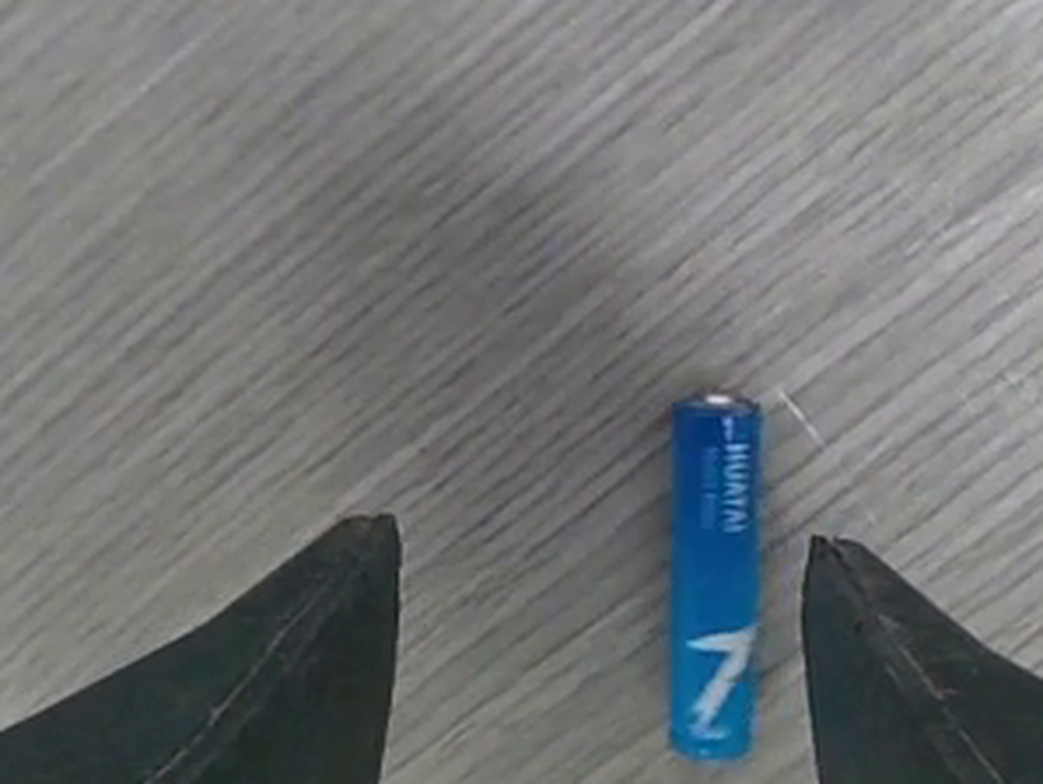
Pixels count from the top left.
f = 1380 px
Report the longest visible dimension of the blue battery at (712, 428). 4.4 centimeters.
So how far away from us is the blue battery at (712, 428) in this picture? 15.9 centimeters.
